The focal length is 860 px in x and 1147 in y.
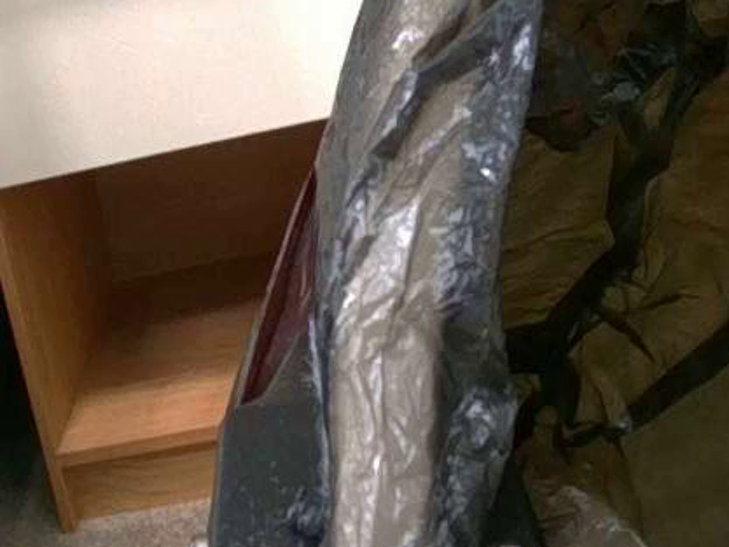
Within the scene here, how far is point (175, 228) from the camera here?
3.310 feet

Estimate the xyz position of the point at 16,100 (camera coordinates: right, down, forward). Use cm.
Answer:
(-28.0, -10.4, 66.2)

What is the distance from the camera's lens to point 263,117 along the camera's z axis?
0.686m

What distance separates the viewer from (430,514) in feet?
0.332

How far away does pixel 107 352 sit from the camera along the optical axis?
2.924 feet

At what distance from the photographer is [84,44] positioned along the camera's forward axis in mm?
653

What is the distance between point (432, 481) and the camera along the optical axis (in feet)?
0.334

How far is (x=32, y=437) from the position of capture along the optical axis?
0.882 meters

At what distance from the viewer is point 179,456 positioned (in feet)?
2.582

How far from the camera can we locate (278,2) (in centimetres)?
65.8
